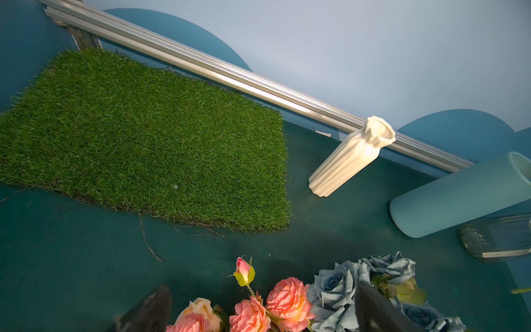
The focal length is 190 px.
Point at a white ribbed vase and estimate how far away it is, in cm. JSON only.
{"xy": [356, 151], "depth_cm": 29.0}
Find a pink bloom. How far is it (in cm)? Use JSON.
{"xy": [288, 306], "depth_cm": 24.4}
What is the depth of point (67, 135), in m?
0.306
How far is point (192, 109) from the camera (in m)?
0.397
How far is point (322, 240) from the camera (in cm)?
36.2
